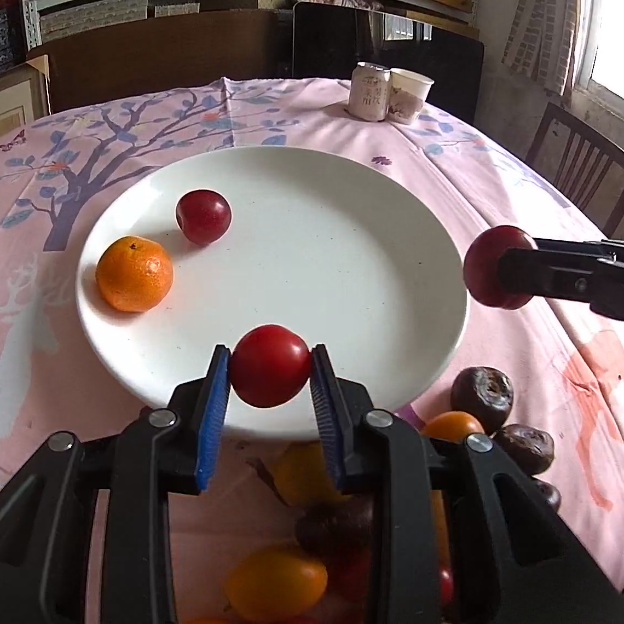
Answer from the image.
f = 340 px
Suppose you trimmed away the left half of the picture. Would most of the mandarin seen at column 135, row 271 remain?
No
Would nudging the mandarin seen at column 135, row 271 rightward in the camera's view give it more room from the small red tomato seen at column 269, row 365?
No
